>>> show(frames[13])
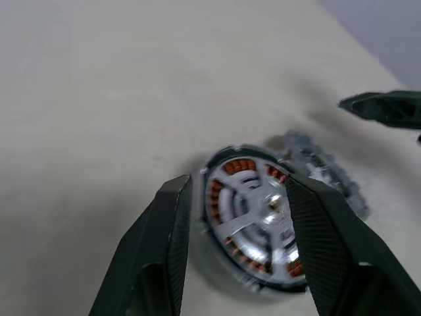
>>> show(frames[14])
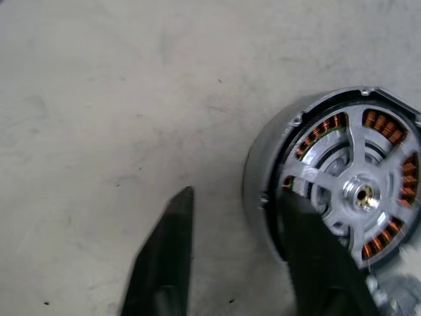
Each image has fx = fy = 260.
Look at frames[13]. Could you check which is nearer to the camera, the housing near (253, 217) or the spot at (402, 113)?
the housing near (253, 217)
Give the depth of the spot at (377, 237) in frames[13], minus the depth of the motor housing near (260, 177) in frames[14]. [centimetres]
-4.7 centimeters
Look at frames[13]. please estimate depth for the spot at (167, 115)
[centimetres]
22.2 centimeters
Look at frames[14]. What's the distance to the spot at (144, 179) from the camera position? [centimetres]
11.6 centimeters
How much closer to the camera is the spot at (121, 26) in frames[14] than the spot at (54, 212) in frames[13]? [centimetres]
3.0 centimeters
